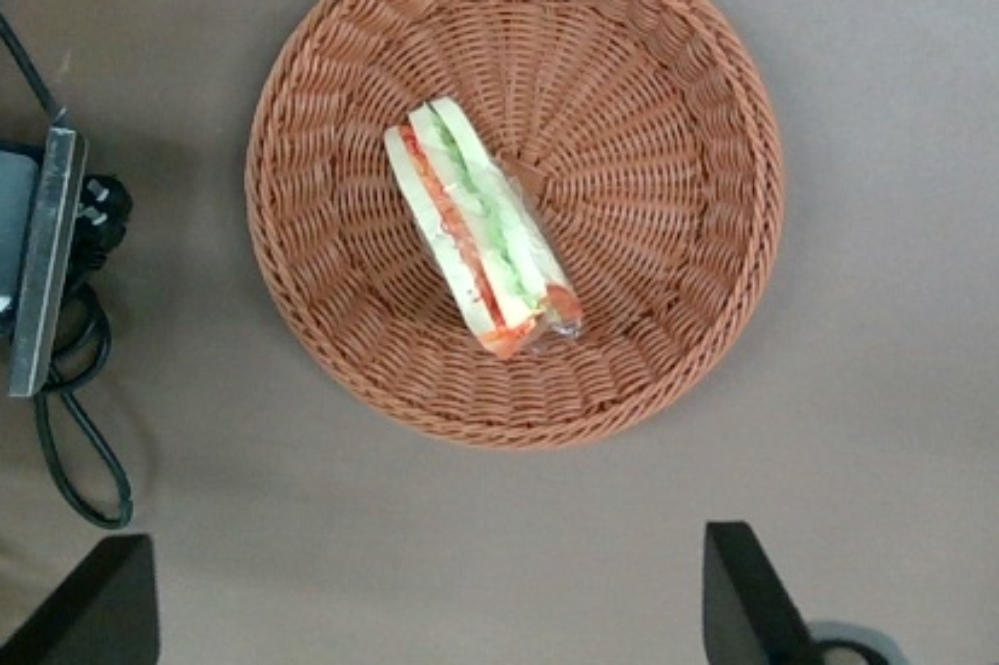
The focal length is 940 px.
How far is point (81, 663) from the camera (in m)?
0.12
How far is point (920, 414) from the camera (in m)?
0.59
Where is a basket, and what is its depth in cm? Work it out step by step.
Location: (707, 129)
Edges: (245, 183), (782, 183)
Apparent span = 782 - 245 = 537 px
Physical span ≈ 29.3 cm
Distance from the camera = focal length × physical span / apparent span = 940 × 29.3 / 537 = 51.3 cm
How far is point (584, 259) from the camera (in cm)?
56.0
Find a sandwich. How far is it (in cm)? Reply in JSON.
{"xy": [480, 226], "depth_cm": 48.1}
